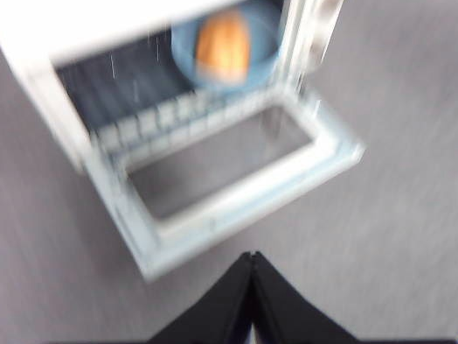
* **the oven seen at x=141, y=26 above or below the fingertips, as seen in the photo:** above
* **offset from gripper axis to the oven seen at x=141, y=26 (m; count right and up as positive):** -0.09, 0.08
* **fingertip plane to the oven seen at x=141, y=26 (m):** 0.25
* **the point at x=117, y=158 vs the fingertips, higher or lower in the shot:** higher
